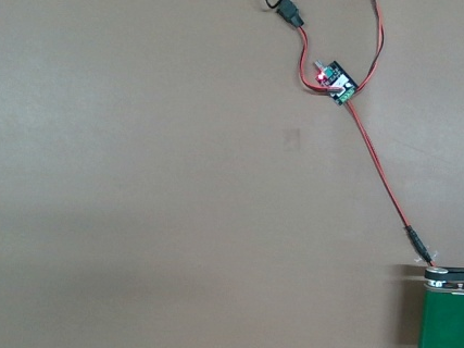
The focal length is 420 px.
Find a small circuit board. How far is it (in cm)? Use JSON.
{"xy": [333, 75], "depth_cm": 55.3}
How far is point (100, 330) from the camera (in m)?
0.579
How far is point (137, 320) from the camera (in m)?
0.581
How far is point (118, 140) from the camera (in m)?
0.554
